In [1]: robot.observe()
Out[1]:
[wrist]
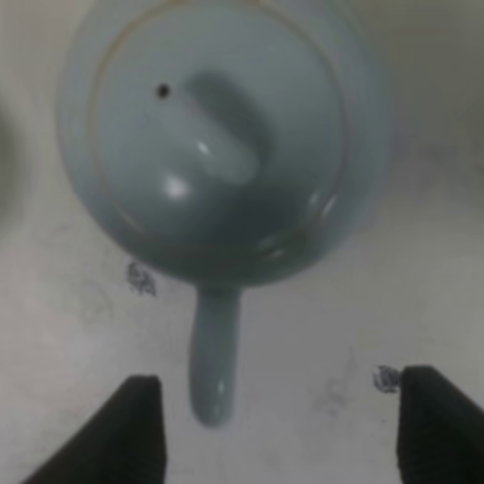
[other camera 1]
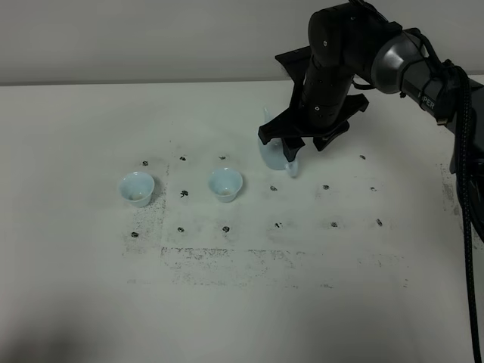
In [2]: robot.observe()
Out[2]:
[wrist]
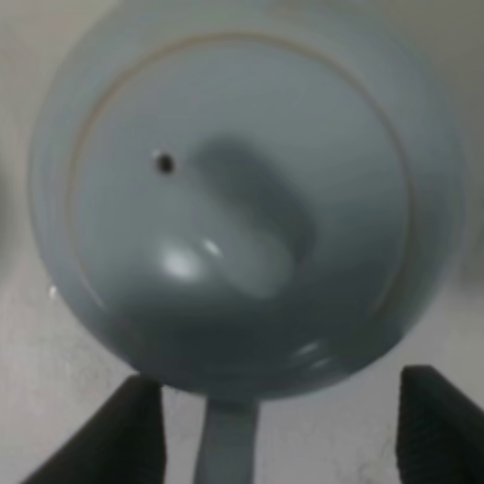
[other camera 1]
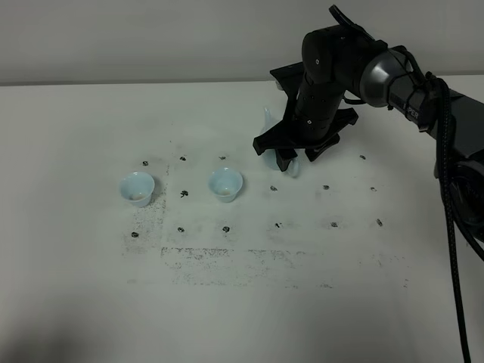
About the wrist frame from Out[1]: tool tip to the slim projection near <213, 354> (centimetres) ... 8.2
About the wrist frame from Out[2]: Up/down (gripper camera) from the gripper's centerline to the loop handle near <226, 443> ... down
